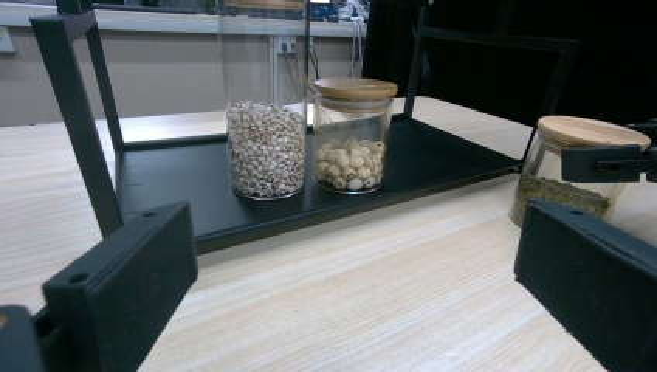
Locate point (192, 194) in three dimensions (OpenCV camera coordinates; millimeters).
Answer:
(-115, 7, 284)

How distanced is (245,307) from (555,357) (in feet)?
0.536

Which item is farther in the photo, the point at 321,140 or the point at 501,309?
the point at 321,140

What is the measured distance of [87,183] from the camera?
0.166m

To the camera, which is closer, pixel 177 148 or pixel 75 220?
pixel 75 220

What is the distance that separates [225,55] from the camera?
23.8 cm

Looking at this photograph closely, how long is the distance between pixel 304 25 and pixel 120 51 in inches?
68.30

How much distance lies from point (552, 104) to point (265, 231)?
1.021 ft

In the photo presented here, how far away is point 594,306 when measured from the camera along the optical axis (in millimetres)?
69

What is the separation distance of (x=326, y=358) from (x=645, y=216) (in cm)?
34.2

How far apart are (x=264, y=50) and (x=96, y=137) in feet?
0.390

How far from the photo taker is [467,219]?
0.291 metres

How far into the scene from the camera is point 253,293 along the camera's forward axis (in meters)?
0.196

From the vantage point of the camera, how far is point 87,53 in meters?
1.528

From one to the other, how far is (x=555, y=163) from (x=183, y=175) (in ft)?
1.023

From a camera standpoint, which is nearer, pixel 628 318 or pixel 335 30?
pixel 628 318

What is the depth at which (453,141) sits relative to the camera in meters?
0.450

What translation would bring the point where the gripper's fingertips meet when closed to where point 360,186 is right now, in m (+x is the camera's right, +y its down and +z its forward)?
(0.019, -0.007, 0.190)

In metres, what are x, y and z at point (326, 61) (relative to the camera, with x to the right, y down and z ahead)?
(-0.015, -0.754, 2.024)

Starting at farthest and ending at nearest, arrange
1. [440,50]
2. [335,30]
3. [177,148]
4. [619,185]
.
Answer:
[335,30], [440,50], [177,148], [619,185]

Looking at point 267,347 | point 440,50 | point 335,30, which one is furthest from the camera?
point 335,30

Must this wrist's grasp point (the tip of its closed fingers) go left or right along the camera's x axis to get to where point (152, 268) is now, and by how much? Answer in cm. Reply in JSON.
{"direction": "left", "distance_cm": 4.6}

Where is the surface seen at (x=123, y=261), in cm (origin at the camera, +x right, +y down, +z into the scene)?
(-3.7, 1.4, 6.1)

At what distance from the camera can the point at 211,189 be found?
0.293 metres

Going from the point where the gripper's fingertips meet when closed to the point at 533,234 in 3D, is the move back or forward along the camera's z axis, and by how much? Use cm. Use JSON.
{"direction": "back", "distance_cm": 2.6}

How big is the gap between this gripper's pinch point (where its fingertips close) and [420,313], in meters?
0.109

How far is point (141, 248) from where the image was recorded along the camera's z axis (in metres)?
0.066
